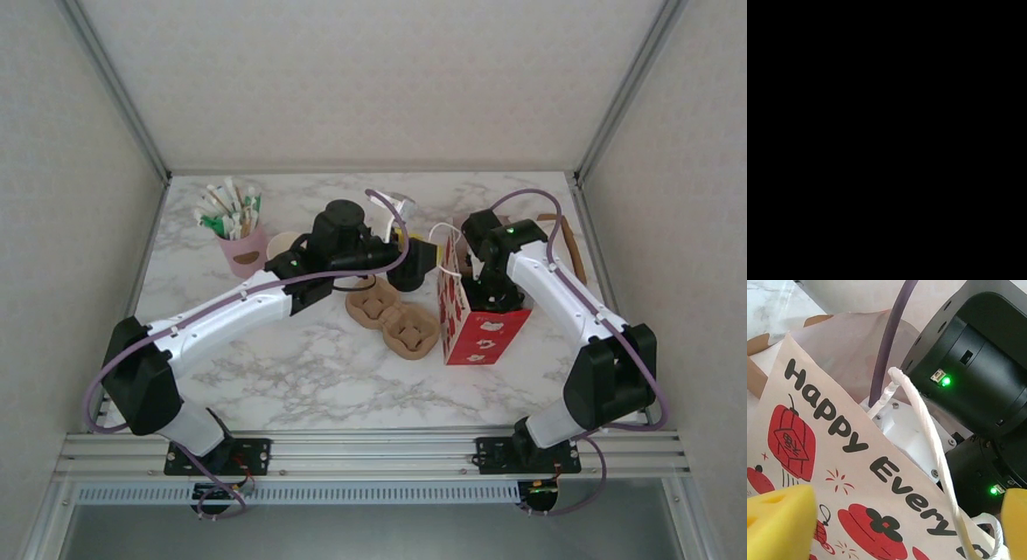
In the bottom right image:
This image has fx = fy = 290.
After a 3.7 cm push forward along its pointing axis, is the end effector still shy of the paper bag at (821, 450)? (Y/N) Y
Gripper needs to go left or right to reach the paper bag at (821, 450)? Left
